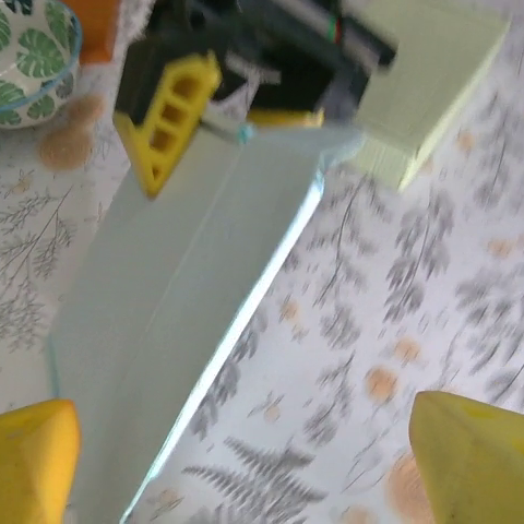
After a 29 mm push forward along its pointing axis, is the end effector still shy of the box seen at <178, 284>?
Yes
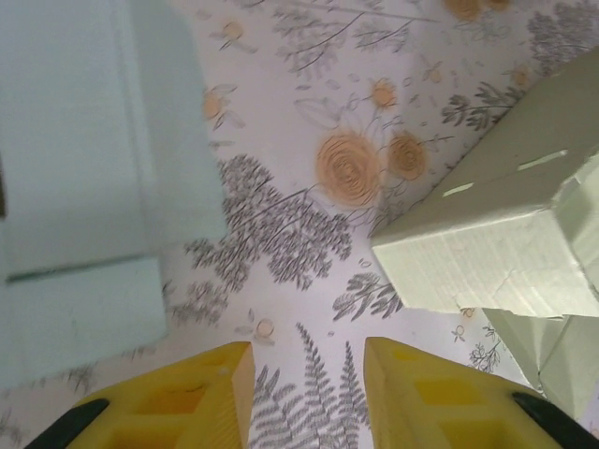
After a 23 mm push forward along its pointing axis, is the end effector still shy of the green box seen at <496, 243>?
Yes
